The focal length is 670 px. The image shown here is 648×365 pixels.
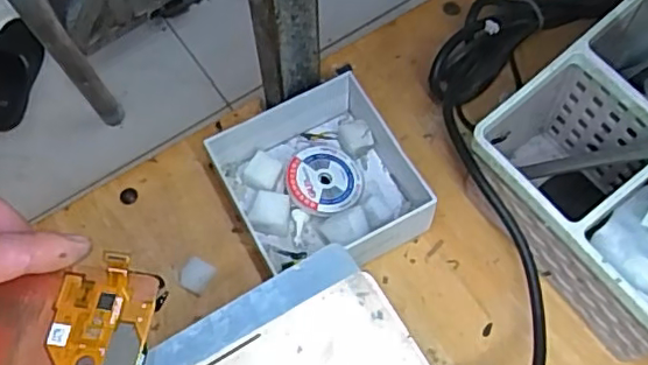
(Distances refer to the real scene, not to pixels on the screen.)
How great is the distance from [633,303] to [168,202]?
27.5cm

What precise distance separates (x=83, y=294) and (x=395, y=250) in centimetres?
21.4

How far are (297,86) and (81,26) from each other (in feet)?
2.593

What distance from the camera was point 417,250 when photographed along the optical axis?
41.1cm

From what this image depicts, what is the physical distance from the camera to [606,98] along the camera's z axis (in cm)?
36.4

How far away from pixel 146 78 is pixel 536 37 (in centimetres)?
101.2

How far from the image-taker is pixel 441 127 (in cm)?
44.3

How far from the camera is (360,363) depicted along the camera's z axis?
0.828 feet

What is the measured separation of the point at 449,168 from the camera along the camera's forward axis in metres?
0.432

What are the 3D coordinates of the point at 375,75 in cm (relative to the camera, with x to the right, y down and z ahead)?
(3.6, -7.5, 46.4)

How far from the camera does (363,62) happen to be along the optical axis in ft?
1.525

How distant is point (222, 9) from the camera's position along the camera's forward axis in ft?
4.622

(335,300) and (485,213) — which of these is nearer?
(335,300)

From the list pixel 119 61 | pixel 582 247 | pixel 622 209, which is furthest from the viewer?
pixel 119 61

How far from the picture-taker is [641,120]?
0.347 metres

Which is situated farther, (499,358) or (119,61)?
(119,61)

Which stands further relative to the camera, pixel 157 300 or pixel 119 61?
pixel 119 61

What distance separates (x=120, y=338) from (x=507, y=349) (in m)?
0.237

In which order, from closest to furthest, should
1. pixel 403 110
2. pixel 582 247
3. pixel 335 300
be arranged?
pixel 335 300
pixel 582 247
pixel 403 110

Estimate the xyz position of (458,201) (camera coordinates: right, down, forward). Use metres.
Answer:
(0.085, 0.012, 0.421)

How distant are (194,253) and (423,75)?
0.195 meters

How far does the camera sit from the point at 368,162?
0.432 m

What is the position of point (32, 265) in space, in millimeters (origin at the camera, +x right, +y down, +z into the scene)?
(-104, 29, 238)
